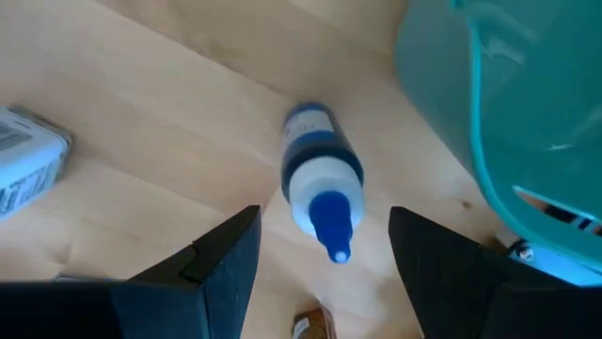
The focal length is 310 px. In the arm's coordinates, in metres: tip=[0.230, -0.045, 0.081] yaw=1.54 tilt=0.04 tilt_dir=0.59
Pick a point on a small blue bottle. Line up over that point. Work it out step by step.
Small blue bottle: pixel (323, 172)
Spot straight below the gripper: (328, 220)
Offset right in the image ~ -0.003 m
Offset up in the image ~ 0.017 m
Image right, in the arm's axes = (cos(yaw), sin(yaw)) = (cos(1.54), sin(1.54)) = (0.031, 1.000)
Image up, in the arm's axes = (-sin(yaw), cos(yaw)) = (-1.000, 0.031)
Move = offset right * image right + offset up * image up = -0.003 * (0.031, 1.000) + 0.017 * (-1.000, 0.031) = (-0.017, -0.002) m
New position = tip + move = (0.230, -0.045) + (-0.017, -0.002) = (0.213, -0.047) m
Distance to move = sqrt((-0.017)**2 + (-0.002)**2) = 0.017 m
Already lined up (within 0.02 m)? 0.017 < 0.02, so yes
